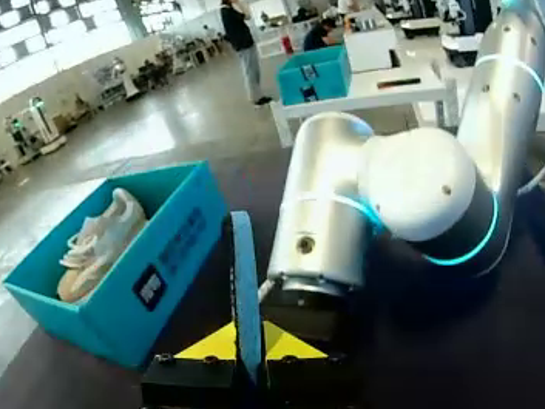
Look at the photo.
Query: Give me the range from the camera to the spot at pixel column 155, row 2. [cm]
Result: 708.4
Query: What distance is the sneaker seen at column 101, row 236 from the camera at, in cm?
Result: 56.8
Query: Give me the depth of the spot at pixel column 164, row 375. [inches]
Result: 3.0
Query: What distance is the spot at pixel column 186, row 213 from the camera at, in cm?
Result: 54.0
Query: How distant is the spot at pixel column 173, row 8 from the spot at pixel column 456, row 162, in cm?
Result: 916.2
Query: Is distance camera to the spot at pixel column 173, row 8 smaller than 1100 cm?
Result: Yes.
